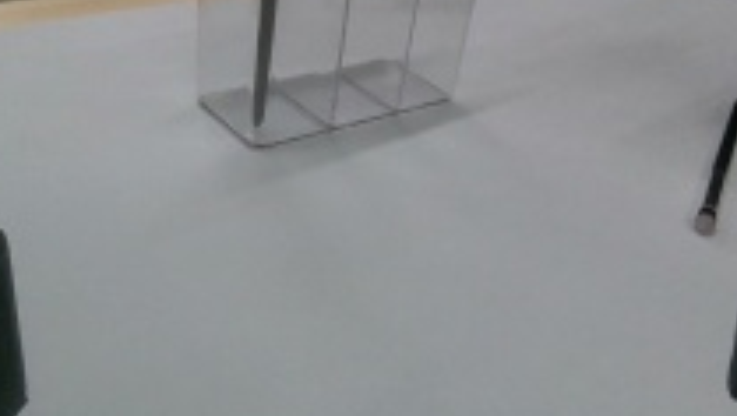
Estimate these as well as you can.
Input: What's the camera depth reading for the point at (675, 181)?
(1) 37.3 centimeters
(2) 96.8 centimeters
(3) 60.1 centimeters
(4) 23.2 centimeters
Output: (1) 37.3 centimeters
Input: camera to the point at (114, 195) distance pls
(1) 45.1 centimeters
(2) 29.9 centimeters
Output: (2) 29.9 centimeters
Input: Which is more close to camera, the point at (142, 40) or the point at (287, 29)?
(1) the point at (287, 29)
(2) the point at (142, 40)
Output: (1) the point at (287, 29)
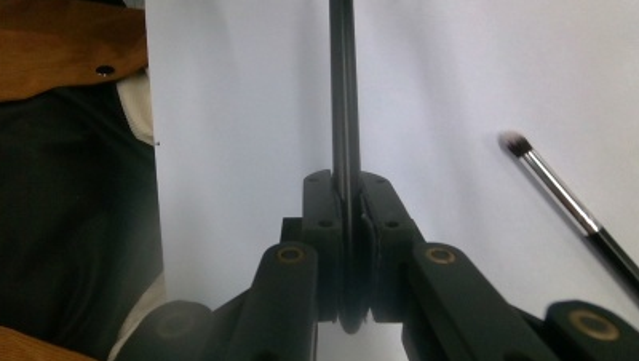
Input: What's the camera depth reading for the point at (200, 192)?
(1) 8.6 centimeters
(2) 4.3 centimeters
(3) 17.4 centimeters
Output: (3) 17.4 centimeters
Input: camera to the point at (127, 267) distance pls
(1) 23.1 centimeters
(2) 11.9 centimeters
Output: (1) 23.1 centimeters
Input: Which is more close to camera, the point at (16, 273) or the point at (13, 50)?
(1) the point at (13, 50)
(2) the point at (16, 273)
Output: (2) the point at (16, 273)
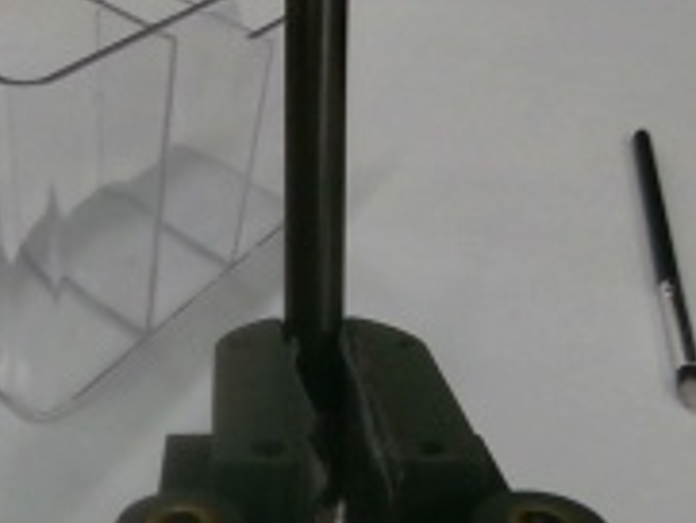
Input: What's the camera depth reading for the point at (624, 113)?
(1) 24.5 centimeters
(2) 40.1 centimeters
(3) 65.7 centimeters
Output: (2) 40.1 centimeters
Input: camera to the point at (194, 98) distance pls
(1) 10.1 centimeters
(2) 37.0 centimeters
(3) 5.3 centimeters
(4) 19.3 centimeters
Output: (4) 19.3 centimeters
Input: Which is more close to camera, the point at (559, 413) or the point at (121, 498)?
(1) the point at (121, 498)
(2) the point at (559, 413)
Output: (1) the point at (121, 498)
